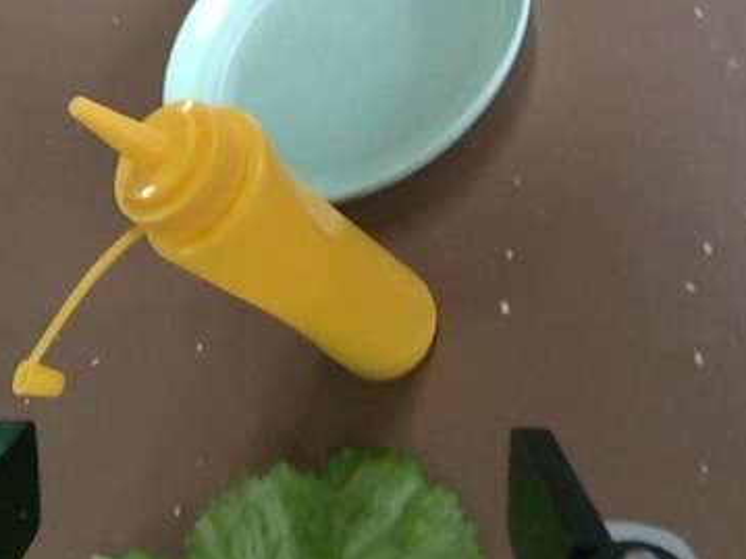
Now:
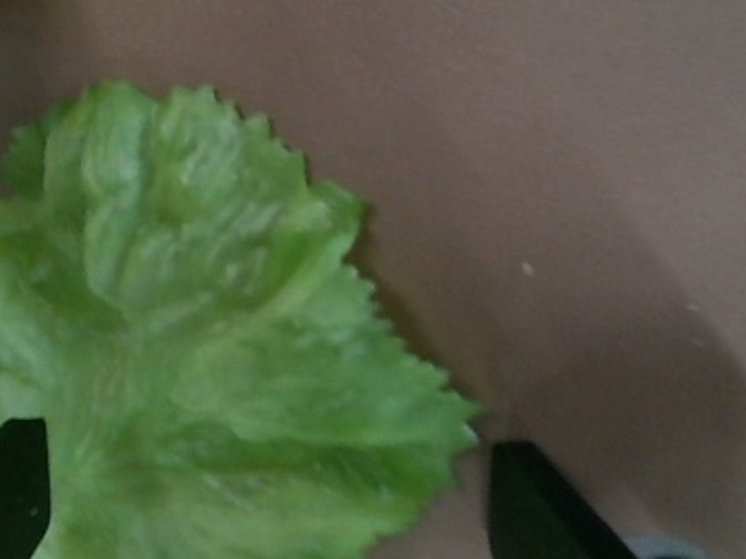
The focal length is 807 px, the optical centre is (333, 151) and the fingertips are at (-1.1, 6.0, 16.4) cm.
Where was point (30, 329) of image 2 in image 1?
[294, 553]
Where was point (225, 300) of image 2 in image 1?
out of view
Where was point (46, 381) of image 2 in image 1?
out of view
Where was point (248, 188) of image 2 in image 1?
[448, 557]
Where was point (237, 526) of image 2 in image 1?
out of view
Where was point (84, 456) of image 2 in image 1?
out of view
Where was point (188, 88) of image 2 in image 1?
[445, 488]
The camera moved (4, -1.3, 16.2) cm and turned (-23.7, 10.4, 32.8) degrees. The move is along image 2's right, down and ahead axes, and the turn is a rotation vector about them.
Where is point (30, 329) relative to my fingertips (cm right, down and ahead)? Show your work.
Match in image 1: (294, 553)
Lens distortion: small
Corrected for the turn = (294, 553) rotated by (23.7, -10.4, -32.8) degrees = (278, 208)
Disparity in x = 278 - 30 = 248 px
Pixels from centre = 278 - 333 = -55 px
Depth = (focal length * move right - pixels from centre * move ahead) / disparity = (807 * 4 - (-55) * 16.2) / 248 = (3228 - (-891)) / 248 = 4119 / 248 = 16.6 cm
Right of the camera = (x - centre x) * depth / focal length = (30 - 333) * 16.6 / 807 = -6.2 cm
Down from the camera = (y - centre y) * depth / focal length = (329 - 151) * 16.6 / 807 = 3.7 cm
From the fingertips = (right, down, depth) - fingertips = (-6.2, 3.7, 16.6) - (-1.1, 6.0, 16.4) = (-5.1, -2.3, 0.2) cm
Between the fingers? no
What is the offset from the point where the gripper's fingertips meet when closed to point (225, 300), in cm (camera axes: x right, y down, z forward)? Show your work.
Match in image 1: out of view, so can't triangulate
Depth by eye: about 14.9 cm
Right of the camera = (x - centre x) * depth / focal length = (225 - 333) * 14.9 / 807 = -2.0 cm
Down from the camera = (y - centre y) * depth / focal length = (300 - 151) * 14.9 / 807 = 2.8 cm
From the fingertips = (right, down, depth) - fingertips = (-2.0, 2.8, 14.9) - (-1.1, 6.0, 16.4) = (-0.9, -3.2, -1.5) cm
Between the fingers? no
